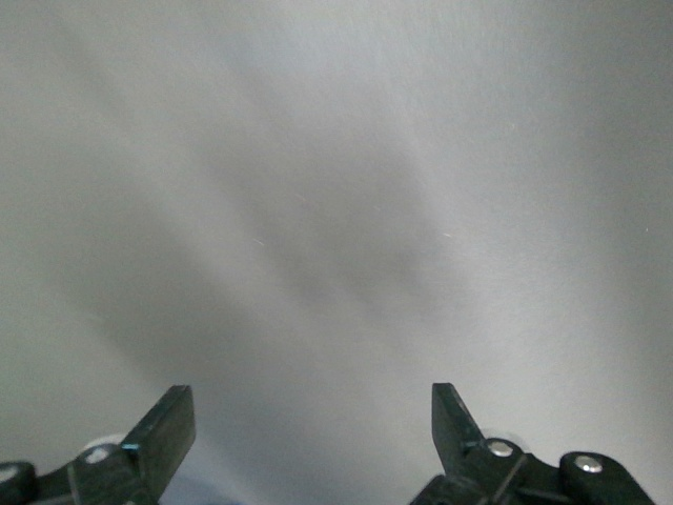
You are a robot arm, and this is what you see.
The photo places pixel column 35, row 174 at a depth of 283 mm.
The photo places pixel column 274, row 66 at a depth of 245 mm.
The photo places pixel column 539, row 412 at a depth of 349 mm.
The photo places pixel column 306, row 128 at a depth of 260 mm.
